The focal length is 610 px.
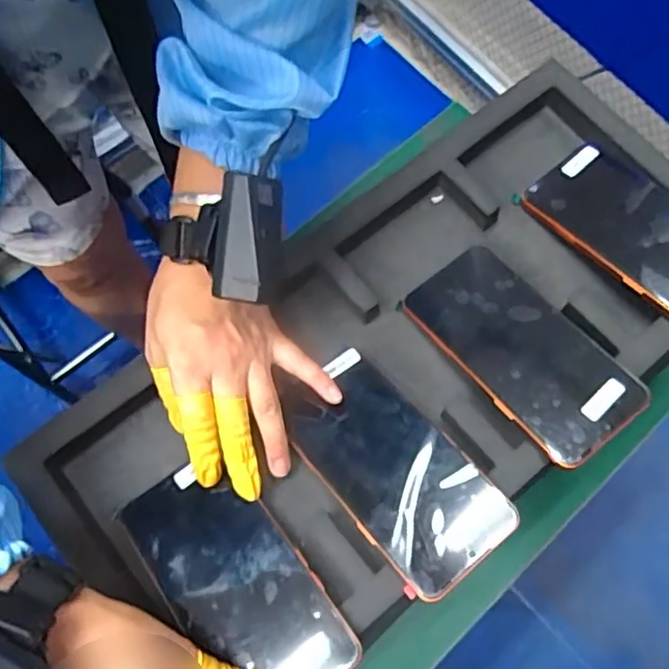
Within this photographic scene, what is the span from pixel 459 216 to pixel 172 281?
0.213m

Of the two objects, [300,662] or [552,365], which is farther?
[552,365]

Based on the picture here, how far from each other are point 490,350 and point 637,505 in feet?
2.394

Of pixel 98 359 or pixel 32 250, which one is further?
pixel 98 359

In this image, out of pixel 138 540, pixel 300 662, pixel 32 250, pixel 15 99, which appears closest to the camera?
pixel 300 662

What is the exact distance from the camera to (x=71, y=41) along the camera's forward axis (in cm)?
45.3

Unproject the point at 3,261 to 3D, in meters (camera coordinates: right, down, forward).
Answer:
(-0.628, -0.136, 1.250)

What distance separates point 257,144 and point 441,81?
42.28 inches

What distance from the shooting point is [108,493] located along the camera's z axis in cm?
40.7

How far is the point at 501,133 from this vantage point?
0.478 m

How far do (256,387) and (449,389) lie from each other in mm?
130

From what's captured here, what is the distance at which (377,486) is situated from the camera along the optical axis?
37.0 centimetres

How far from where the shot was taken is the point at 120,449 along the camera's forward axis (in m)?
0.414

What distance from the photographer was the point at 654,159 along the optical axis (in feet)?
1.453

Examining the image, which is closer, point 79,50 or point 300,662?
point 300,662

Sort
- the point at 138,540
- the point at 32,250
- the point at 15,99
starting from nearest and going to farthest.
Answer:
the point at 138,540 → the point at 15,99 → the point at 32,250

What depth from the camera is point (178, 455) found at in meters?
0.415

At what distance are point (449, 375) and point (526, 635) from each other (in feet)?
2.345

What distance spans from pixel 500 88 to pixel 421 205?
2.733 ft

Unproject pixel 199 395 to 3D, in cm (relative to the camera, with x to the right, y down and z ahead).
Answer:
(-7.8, 3.6, 36.4)

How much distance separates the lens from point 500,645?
0.915m

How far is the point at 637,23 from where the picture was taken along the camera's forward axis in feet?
2.703

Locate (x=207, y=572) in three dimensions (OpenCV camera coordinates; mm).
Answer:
(-75, 141, 361)
